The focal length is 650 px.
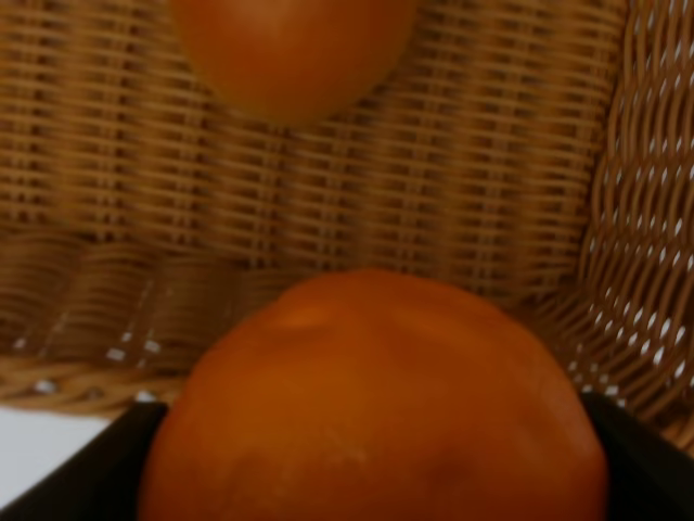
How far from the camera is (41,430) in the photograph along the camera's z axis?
0.231 metres

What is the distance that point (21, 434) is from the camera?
0.230m

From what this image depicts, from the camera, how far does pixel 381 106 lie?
21.1 cm

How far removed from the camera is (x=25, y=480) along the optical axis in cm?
9.0

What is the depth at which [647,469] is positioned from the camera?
10.1cm

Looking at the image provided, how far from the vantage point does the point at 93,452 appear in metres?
0.102

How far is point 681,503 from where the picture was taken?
0.094 meters

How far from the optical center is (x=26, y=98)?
0.199 m

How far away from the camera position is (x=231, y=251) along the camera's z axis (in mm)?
211
